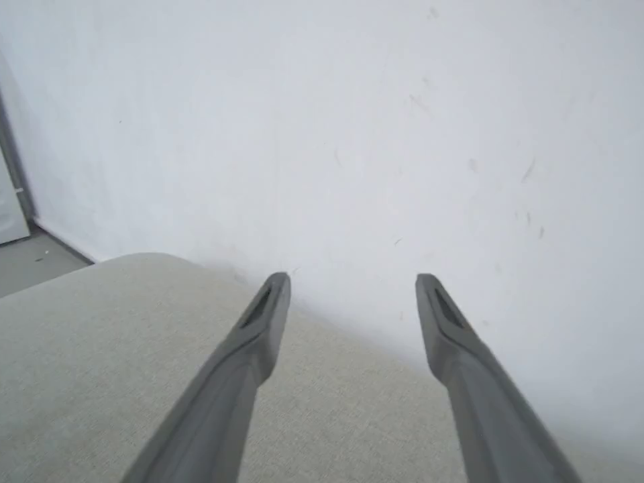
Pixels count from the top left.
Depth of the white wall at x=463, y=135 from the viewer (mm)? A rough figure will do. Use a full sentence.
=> Judging by eye, the white wall at x=463, y=135 is 375 millimetres from the camera.
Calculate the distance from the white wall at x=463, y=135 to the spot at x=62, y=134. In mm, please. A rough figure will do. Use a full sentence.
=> The direct distance between the white wall at x=463, y=135 and the spot at x=62, y=134 works out to 1129 millimetres.
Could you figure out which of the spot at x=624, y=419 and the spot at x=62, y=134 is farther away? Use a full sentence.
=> Between the spot at x=62, y=134 and the spot at x=624, y=419, the one that lies farther from the camera is the spot at x=62, y=134.
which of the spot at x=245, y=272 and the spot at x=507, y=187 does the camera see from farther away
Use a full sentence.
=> Measured from the camera, the farther of the spot at x=245, y=272 and the spot at x=507, y=187 is the spot at x=245, y=272.
